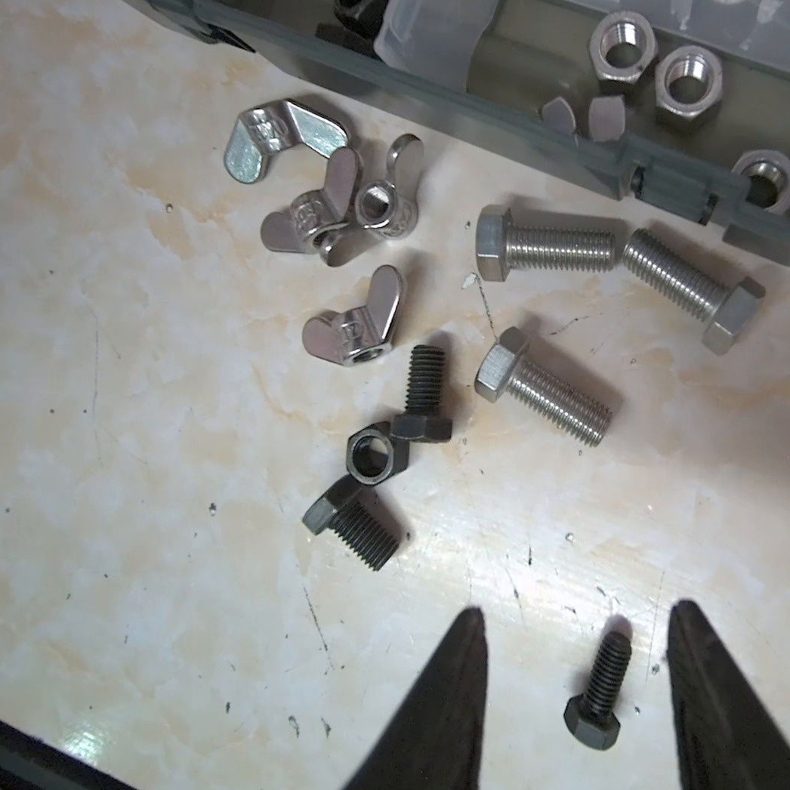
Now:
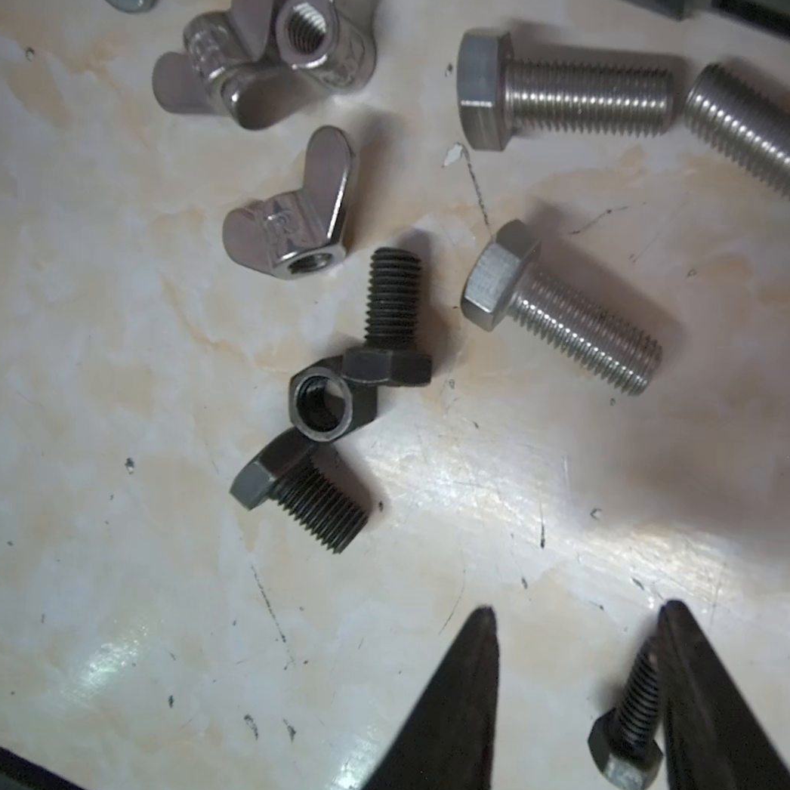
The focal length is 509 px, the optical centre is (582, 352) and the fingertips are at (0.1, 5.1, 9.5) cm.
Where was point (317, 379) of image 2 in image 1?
[367, 438]
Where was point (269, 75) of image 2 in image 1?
[350, 234]
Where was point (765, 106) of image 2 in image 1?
[672, 256]
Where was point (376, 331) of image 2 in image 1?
[413, 403]
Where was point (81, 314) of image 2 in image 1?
[186, 392]
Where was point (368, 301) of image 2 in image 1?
[408, 382]
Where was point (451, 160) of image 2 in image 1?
[467, 284]
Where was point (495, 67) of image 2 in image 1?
[500, 233]
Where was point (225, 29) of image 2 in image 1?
[320, 202]
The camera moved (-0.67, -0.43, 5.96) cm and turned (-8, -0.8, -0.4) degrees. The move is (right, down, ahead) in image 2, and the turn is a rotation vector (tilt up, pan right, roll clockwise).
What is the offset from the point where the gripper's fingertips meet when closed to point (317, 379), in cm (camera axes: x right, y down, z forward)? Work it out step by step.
Match in image 1: (367, 438)
Lens distortion: small
With the camera's turn undone = (367, 438) rotated by (8, 0.8, 0.4) degrees = (378, 364)
Shift in x = 378 − 317 = 61 px
Pixels from centre = 378 − 582 = -204 px
Depth = (focal length × move right − pixels from centre × move ahead) ÷ shift = (509 × (-0.67) − (-204) × 5.96) ÷ 61 = (-341.03 − (-1215.84)) ÷ 61 = 874.81 ÷ 61 = 14.3 cm
Right of the camera = (x − centre x) × depth ÷ focal length = (317 − 582) × 14.3 ÷ 509 = -7.4 cm
Down from the camera = (y − centre y) × depth ÷ focal length = (379 − 352) × 14.3 ÷ 509 = 0.8 cm
Offset = (right, down, depth) − fingertips = (-7.4, 0.8, 14.3) − (0.1, 5.1, 9.5) = (-7.5, -4.3, 4.8) cm
Would closing now pinch that exact spot? no
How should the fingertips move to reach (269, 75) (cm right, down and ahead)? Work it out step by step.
Match in image 1: (350, 234)
Lens distortion: small
With the camera's turn undone = (350, 234) rotated by (8, 0.8, 0.4) degrees = (350, 155)
Shift in x = 350 − 269 = 81 px
Pixels from centre = 350 − 582 = -232 px
Depth = (focal length × move right − pixels from centre × move ahead) ÷ shift = (509 × (-0.67) − (-232) × 5.96) ÷ 81 = (-341.03 − (-1382.72)) ÷ 81 = 1041.69 ÷ 81 = 12.9 cm
Right of the camera ≈ -8.0 cm
Down from the camera ≈ -6.6 cm
Offset = (right, down, depth) − fingertips = (-8.0, -6.6, 12.9) − (0.1, 5.1, 9.5) = (-8.1, -11.7, 3.4) cm
Would closing now pinch that exact spot? no
